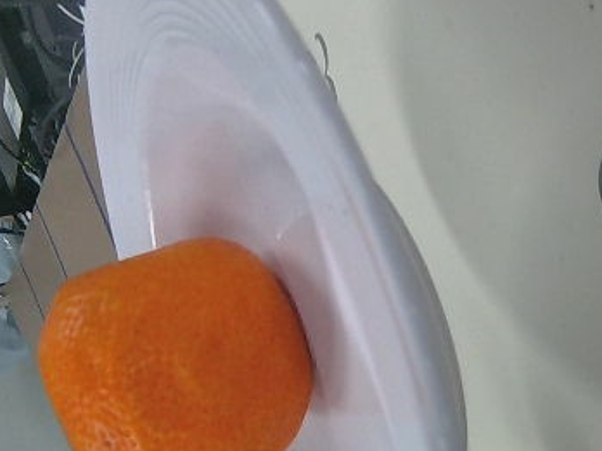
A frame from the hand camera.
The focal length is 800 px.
### Could you figure out which of pixel <535, 78> and pixel <153, 292> is farther away?
Pixel <535, 78>.

### Relative to pixel <329, 170>, how far back does pixel <210, 268> sit? (in m)
Roughly 0.080 meters.

### Checking: how far is pixel <557, 94> from my camera right now? (in m)
Roughly 0.250 meters.

### Of pixel <224, 292> and pixel <82, 270>, which sits deeper in the scene?
Pixel <82, 270>.

### What distance is there between pixel <224, 292> and pixel <557, 94>? (in m)
Roughly 0.124 meters.

